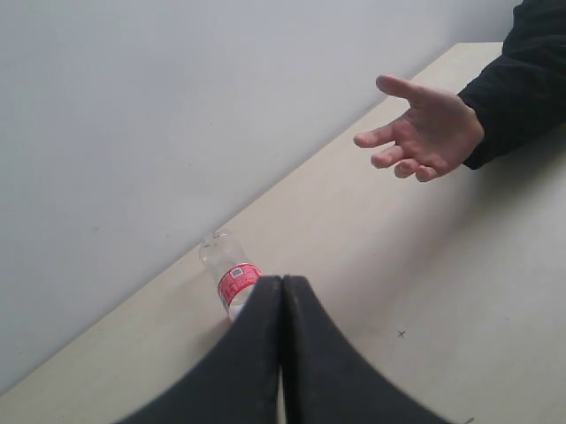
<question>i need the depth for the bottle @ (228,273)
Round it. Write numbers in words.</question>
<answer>fifty-five centimetres</answer>
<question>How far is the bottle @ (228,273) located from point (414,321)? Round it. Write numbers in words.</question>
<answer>twenty-three centimetres</answer>
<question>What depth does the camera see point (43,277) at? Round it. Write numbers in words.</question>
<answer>sixty-one centimetres</answer>
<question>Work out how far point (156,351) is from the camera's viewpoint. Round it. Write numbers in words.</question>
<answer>fifty-eight centimetres</answer>
